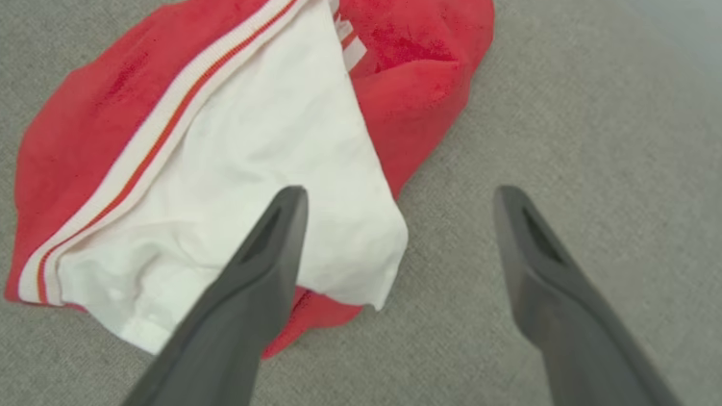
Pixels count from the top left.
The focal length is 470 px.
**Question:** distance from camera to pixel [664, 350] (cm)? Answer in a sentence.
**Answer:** I'd estimate 24.3 centimeters.

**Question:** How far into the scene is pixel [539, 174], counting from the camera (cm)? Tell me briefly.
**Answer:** Roughly 25.1 centimeters.

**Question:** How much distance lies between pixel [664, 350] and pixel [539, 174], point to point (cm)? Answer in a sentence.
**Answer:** I'd say 11.5 centimeters.

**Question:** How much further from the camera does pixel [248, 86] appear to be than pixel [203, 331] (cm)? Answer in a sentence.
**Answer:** It's 9.3 centimeters farther away.

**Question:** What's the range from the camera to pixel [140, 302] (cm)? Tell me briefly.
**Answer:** Maybe 17.0 centimeters.

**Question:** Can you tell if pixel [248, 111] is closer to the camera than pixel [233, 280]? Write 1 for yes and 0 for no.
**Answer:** 0

